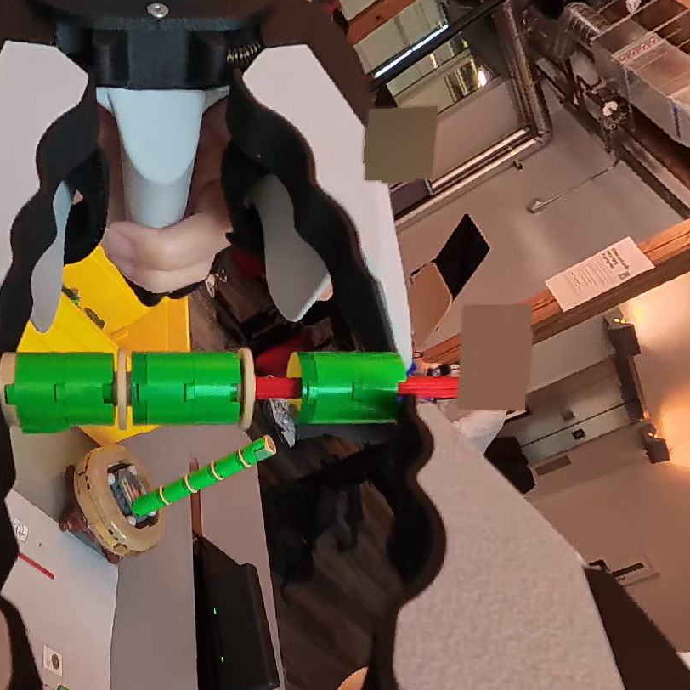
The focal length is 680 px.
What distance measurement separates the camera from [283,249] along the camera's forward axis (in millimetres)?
214

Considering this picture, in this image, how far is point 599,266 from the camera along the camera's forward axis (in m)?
3.934

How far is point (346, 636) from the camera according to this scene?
118.45 inches

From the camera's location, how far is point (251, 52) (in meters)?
0.208

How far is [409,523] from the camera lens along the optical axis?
4.12 inches

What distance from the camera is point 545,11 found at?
3.427 m

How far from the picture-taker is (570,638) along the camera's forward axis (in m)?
0.080

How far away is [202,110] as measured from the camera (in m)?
0.216

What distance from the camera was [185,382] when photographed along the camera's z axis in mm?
137
